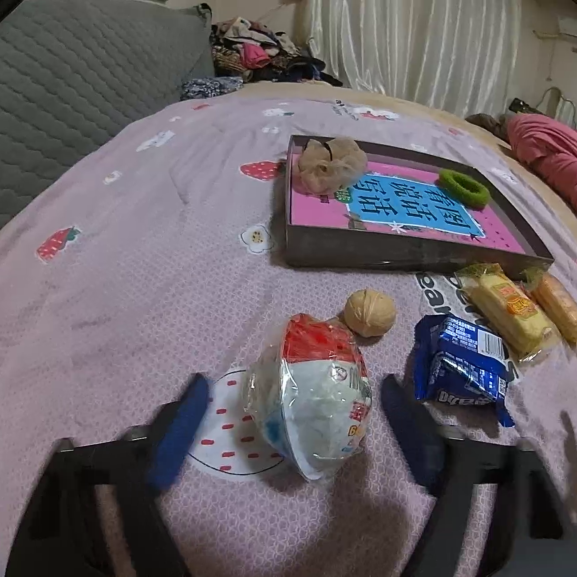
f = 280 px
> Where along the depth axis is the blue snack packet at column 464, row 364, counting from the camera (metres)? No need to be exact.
0.13 m
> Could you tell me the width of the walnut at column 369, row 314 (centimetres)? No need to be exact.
3 cm
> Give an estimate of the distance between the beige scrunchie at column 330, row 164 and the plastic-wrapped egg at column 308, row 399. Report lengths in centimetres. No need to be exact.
25 cm
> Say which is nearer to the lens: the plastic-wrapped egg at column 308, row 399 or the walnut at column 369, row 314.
the plastic-wrapped egg
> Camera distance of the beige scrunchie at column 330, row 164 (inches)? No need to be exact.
10 in
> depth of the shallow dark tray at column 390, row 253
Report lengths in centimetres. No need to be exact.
21 cm
